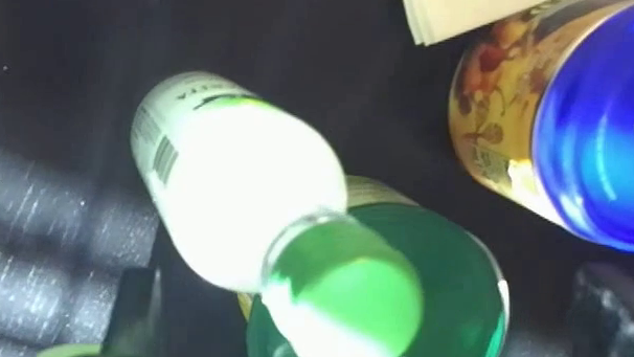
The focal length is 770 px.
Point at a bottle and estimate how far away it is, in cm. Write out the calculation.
Location: (236, 165)
Edge pixels: (200, 275), (344, 176)
Span in the image = sqrt((344 - 200)^2 + (275 - 176)^2) = 175 px
Actual span ≈ 4.2 cm
Distance from the camera = focal length * actual span / span in the image = 770 * 4.2 / 175 = 18.5 cm
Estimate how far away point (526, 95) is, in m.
0.26
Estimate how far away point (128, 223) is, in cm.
29.5
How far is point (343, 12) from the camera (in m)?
0.29
